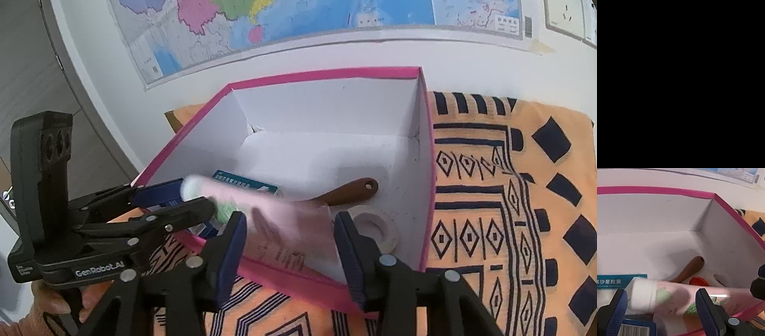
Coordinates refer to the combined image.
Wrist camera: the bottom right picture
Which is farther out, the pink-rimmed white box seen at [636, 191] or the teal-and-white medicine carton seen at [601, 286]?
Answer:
the pink-rimmed white box
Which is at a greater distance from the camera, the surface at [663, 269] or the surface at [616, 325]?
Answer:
The surface at [663, 269] sits farther back.
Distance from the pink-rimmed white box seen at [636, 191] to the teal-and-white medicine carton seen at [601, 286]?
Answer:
Roughly 16.7 cm in a straight line.
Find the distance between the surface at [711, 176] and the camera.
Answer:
It's 33.3 cm away.
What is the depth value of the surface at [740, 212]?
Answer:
It's 39.9 cm away.
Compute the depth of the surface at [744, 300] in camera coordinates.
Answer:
Roughly 16.3 cm.
